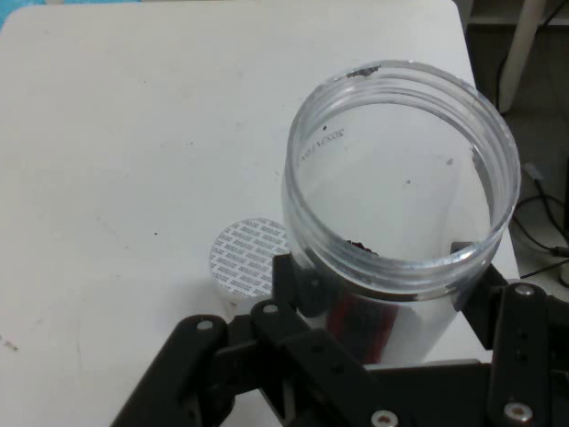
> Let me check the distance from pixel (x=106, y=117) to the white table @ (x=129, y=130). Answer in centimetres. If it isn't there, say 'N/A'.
approx. 3.5 centimetres
